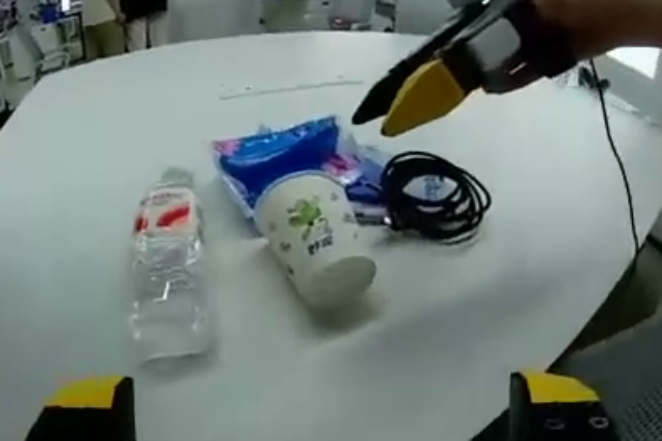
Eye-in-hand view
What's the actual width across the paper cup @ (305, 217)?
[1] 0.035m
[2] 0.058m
[2]

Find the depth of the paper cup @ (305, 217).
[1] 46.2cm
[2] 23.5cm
[2]

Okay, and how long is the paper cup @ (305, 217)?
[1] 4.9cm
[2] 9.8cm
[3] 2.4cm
[2]

